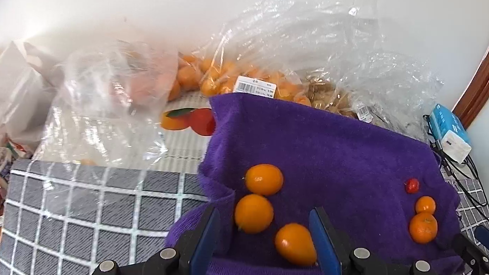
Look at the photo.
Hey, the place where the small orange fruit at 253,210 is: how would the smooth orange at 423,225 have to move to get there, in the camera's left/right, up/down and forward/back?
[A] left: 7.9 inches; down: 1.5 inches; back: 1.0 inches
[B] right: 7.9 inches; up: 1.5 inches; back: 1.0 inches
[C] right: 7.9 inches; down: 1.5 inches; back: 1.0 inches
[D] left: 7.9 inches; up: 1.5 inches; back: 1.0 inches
D
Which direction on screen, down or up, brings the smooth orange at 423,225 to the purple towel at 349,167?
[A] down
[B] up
B
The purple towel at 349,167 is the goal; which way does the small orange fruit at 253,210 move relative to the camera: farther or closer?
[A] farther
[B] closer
A
